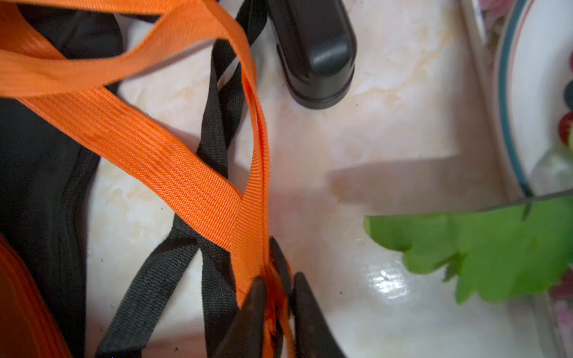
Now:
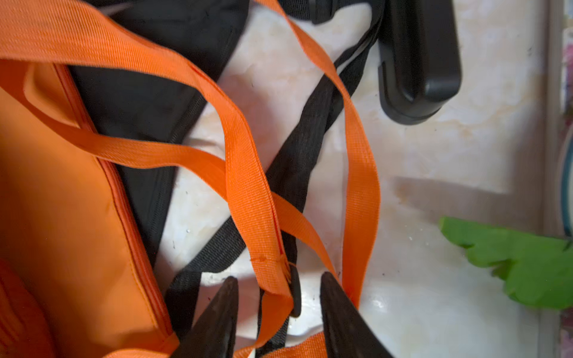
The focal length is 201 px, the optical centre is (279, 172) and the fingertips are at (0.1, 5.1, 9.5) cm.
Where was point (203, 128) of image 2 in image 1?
[104, 178]
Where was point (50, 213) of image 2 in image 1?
out of view
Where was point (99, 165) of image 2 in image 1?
out of view
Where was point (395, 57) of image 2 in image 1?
[279, 35]
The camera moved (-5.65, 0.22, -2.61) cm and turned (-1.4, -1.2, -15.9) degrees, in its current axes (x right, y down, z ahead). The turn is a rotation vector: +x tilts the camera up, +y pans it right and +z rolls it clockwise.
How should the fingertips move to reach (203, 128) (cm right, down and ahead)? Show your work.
In image 1: (104, 178)
Lens distortion: small
Without the rotation = (104, 178) rotated by (1.4, 1.2, 15.9) degrees = (116, 126)
Parallax in x = 116 − 203 = -87 px
Pixels from centre = 116 − 279 = -163 px
Depth = (focal length × move right − pixels from centre × move ahead) / parallax = (201 × (-5.65) − (-163) × (-2.61)) / (-87) = (-1135.65 − 425.43) / (-87) = -1561.08 / (-87) = 17.9 cm
Right of the camera ≈ -6.8 cm
Down from the camera ≈ -3.7 cm
From the fingertips = (right, down, depth) − fingertips = (-6.8, -3.7, 17.9) − (0.1, 5.1, 9.5) = (-6.9, -8.8, 8.4) cm
Between the fingers? no
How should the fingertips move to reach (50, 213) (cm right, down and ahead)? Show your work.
In image 1: out of view, so can't triangulate
Estimated depth ≈ 16.1 cm
Right of the camera ≈ -18.4 cm
Down from the camera ≈ 3.1 cm
From the fingertips = (right, down, depth) − fingertips = (-18.4, 3.1, 16.1) − (0.1, 5.1, 9.5) = (-18.5, -2.0, 6.6) cm
Between the fingers? no
